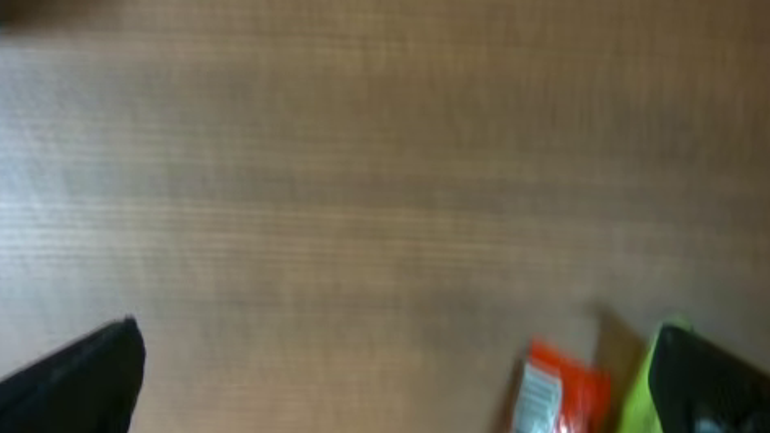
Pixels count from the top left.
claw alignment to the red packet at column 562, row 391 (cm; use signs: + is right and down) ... 6, 9
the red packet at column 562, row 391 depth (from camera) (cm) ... 20
